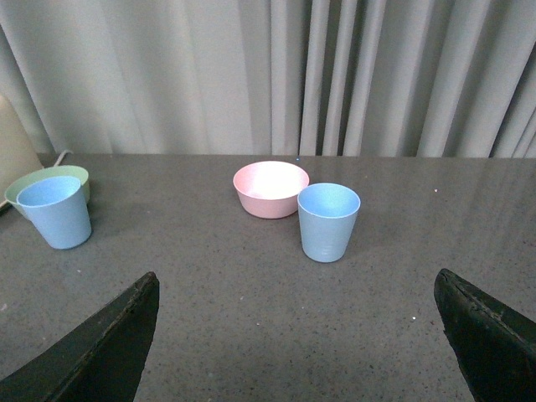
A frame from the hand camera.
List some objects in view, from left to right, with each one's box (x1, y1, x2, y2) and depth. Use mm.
1. beige object: [0, 95, 43, 194], 593 mm
2. light green bowl: [4, 165, 90, 219], 535 mm
3. light blue cup: [17, 176, 91, 249], 429 mm
4. pink bowl: [233, 161, 309, 219], 598 mm
5. light blue cup: [297, 183, 361, 263], 459 mm

